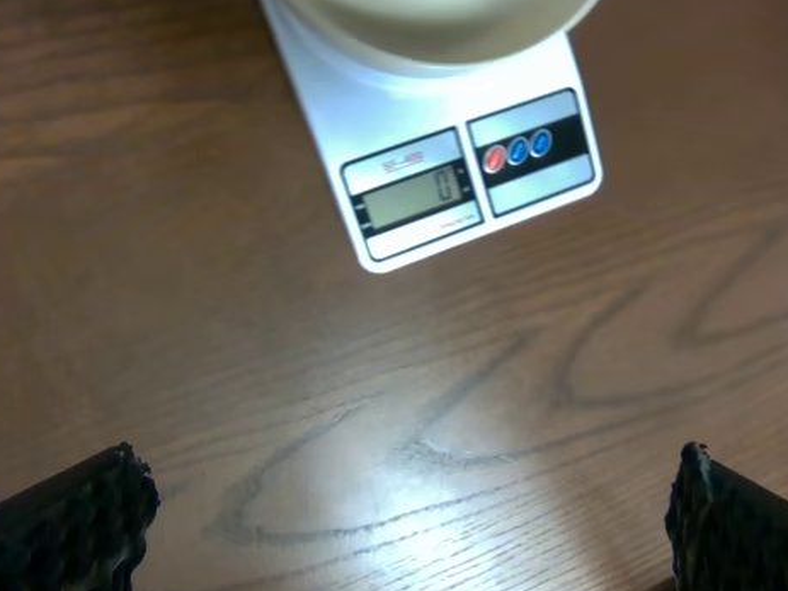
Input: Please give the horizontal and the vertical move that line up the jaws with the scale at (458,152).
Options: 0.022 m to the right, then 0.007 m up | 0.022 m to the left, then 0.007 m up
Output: 0.022 m to the right, then 0.007 m up
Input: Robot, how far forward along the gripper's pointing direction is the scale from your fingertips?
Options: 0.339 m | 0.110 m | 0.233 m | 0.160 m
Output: 0.233 m
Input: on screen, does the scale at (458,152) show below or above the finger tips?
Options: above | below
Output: above
